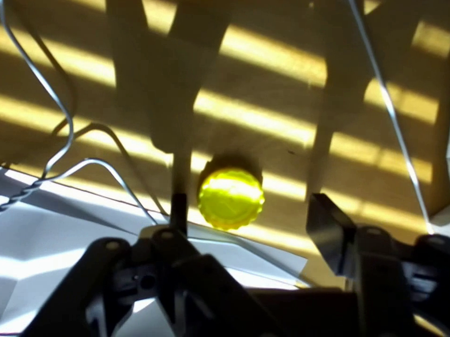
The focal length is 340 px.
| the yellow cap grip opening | 31 mm |
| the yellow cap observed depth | 160 mm |
